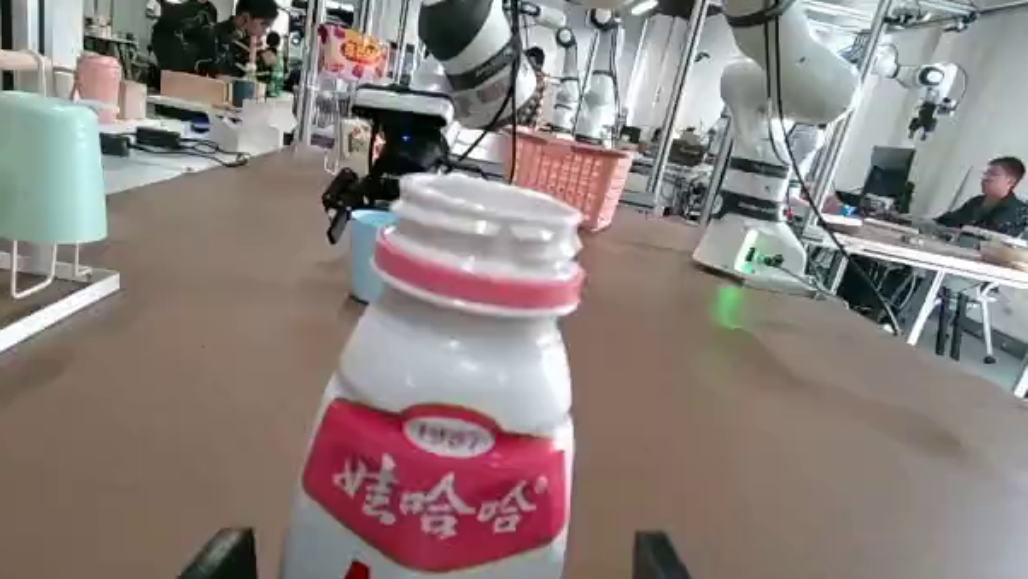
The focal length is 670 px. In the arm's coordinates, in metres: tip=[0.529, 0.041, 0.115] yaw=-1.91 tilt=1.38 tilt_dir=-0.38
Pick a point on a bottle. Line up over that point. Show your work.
Bottle: pixel (422, 485)
Going straight down, the gripper lands at: (449, 540)
Error right in the picture ~ -0.008 m
Error up in the picture ~ -0.031 m (as if seen from straight overhead; perspective puts the point's pixel above the landing spot)
Picture right, in the arm's axes = (cos(yaw), sin(yaw)) = (cos(-1.91), sin(-1.91)) = (-0.333, -0.943)
Picture up, in the arm's axes = (-sin(yaw), cos(yaw)) = (0.943, -0.333)
Move = error right * picture right + error up * picture up = -0.008 * (-0.333, -0.943) + (-0.031) * (0.943, -0.333) = (-0.027, 0.018) m
New position = tip + move = (0.529, 0.041) + (-0.027, 0.018) = (0.502, 0.059) m
Length of the move = sqrt((-0.027)**2 + 0.018**2) = 0.032 m
Lined up already (within 0.02 m)? 0.032 >= 0.02, so no
